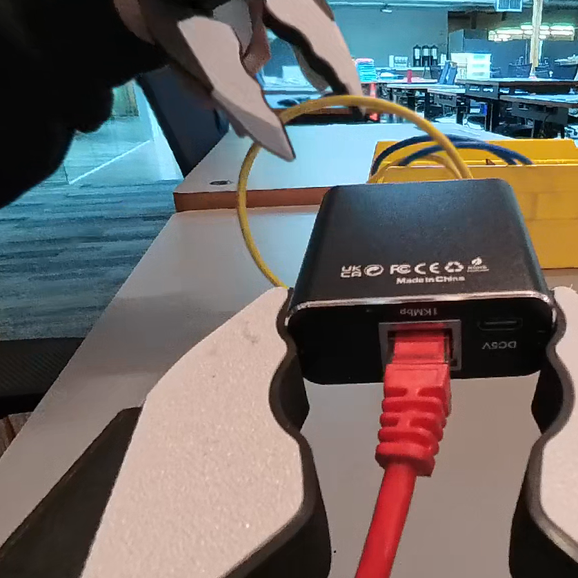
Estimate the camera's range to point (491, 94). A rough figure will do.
428 centimeters.
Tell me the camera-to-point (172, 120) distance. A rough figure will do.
136 centimeters.
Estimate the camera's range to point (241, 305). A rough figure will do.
48 centimeters.
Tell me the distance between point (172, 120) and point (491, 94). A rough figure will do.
366 centimeters.
